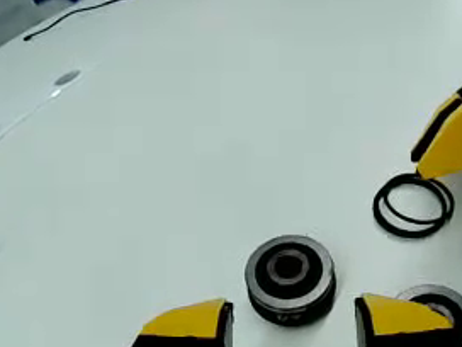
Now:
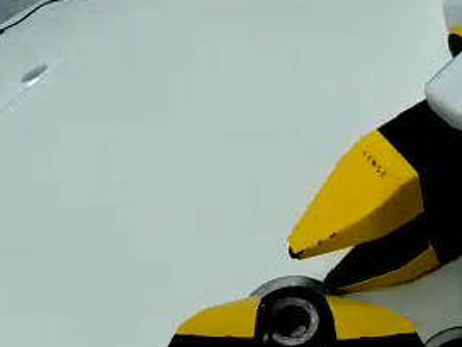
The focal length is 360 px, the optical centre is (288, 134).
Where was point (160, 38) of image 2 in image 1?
[185, 48]
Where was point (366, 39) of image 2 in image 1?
[370, 52]
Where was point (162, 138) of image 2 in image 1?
[188, 135]
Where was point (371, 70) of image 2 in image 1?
[372, 79]
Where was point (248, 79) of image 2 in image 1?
[265, 86]
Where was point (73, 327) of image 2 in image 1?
[108, 288]
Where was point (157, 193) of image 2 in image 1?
[184, 179]
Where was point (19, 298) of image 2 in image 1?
[58, 267]
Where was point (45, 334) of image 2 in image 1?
[81, 295]
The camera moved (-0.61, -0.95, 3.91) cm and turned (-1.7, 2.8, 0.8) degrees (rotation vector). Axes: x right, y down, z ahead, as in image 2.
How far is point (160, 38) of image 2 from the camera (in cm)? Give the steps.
In image 1: (185, 48)
Lens distortion: too large to triangulate
Depth ≈ 39.2 cm
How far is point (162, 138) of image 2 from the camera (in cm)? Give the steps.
In image 1: (188, 135)
Lens distortion: too large to triangulate
Depth ≈ 24.4 cm
